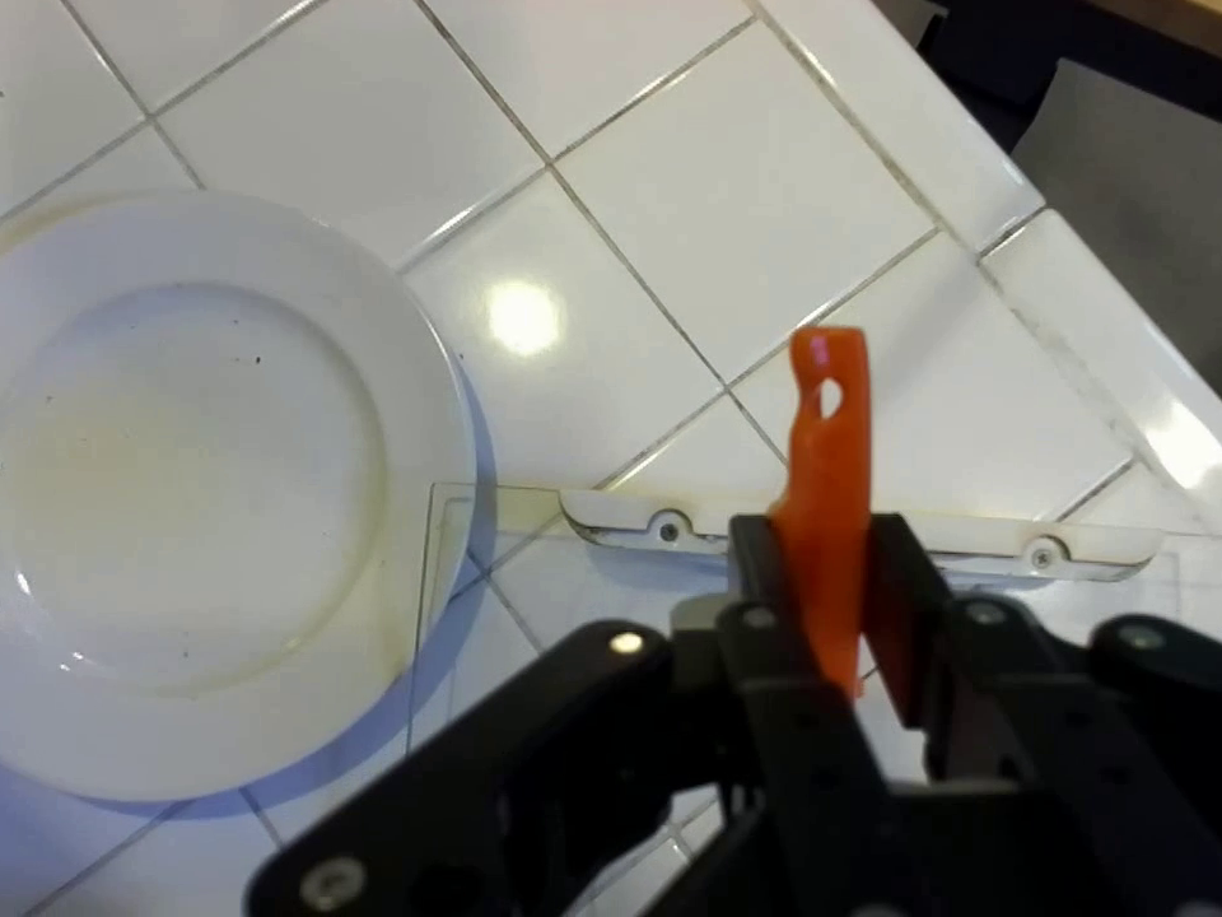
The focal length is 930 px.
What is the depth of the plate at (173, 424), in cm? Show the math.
Physical span ≈ 21.1 cm
Opposite edges: (59, 787), (262, 201)
Span in the image = √((262 − 59)² + (787 − 201)²) = 620 px
Distance from the camera = focal length × physical span ÷ span in the image = 930 × 21.1 ÷ 620 = 31.6 cm
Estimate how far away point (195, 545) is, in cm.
33.2
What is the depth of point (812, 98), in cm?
36.3
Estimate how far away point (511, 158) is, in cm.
36.2
